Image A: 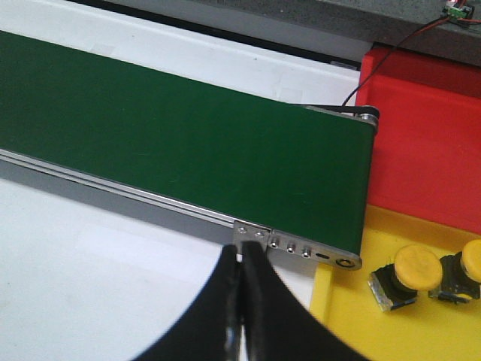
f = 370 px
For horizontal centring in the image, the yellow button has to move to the left.
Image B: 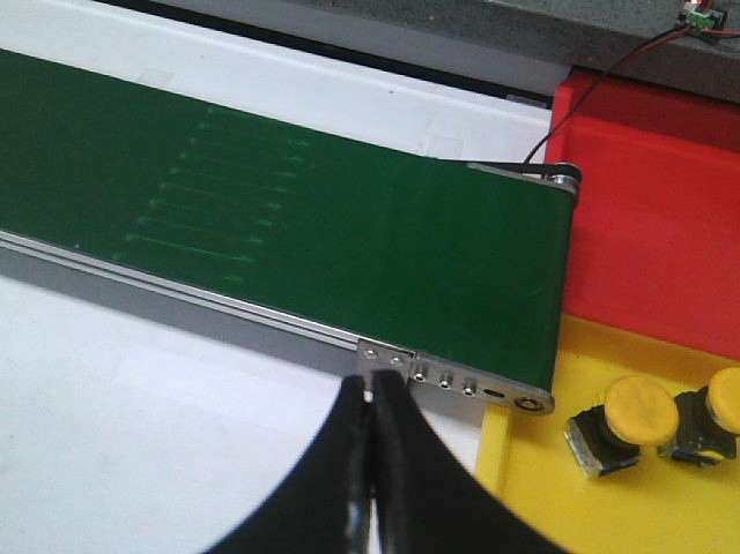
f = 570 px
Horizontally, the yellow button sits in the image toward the right.
